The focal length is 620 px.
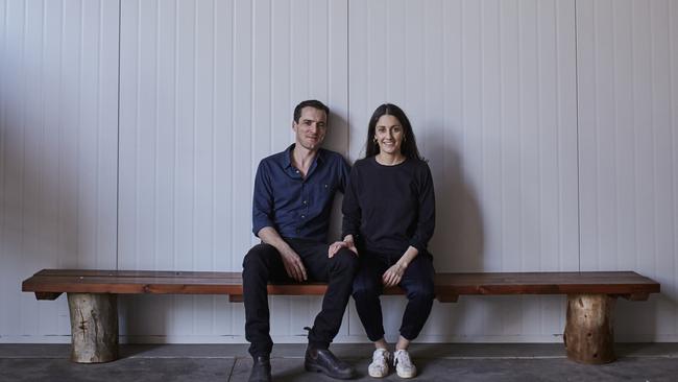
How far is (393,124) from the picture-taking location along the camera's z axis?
333cm

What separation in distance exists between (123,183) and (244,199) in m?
0.70

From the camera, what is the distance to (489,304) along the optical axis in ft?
12.0

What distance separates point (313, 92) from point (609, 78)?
172 centimetres

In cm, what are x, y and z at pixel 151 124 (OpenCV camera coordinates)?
(-107, -38, 357)

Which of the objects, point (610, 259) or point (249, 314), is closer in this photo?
point (249, 314)

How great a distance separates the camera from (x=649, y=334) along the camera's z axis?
367 centimetres

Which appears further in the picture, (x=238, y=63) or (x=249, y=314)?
(x=238, y=63)

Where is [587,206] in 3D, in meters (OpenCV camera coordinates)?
(1.44, 0.09, 3.62)

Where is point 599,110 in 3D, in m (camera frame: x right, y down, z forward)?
(1.51, -0.47, 3.61)

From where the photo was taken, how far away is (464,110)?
3.60m

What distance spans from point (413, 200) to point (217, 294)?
1.20 metres

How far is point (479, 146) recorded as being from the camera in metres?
3.60

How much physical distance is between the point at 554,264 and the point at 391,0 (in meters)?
1.79

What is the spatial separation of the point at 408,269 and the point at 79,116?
205 centimetres

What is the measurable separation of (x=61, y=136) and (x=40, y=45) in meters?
0.53

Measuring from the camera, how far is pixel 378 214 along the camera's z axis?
3340mm

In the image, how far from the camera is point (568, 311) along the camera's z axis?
11.0 ft

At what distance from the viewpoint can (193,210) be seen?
3586 mm

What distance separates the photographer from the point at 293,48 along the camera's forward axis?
141 inches
